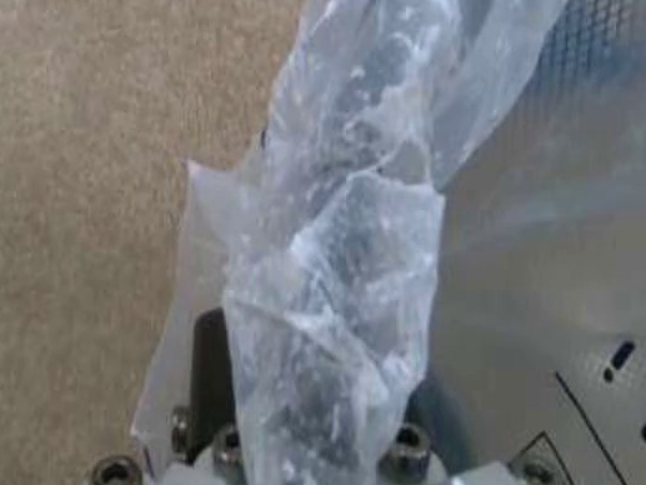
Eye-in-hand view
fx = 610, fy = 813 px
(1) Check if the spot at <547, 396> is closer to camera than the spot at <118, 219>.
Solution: yes
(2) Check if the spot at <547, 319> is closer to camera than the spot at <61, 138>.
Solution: yes
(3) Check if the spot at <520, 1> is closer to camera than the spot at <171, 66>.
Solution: yes
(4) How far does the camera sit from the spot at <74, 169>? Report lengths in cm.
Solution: approx. 38.9 cm
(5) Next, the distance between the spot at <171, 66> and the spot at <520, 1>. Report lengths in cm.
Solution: approx. 34.9 cm
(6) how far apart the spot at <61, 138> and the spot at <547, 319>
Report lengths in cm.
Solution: approx. 31.2 cm
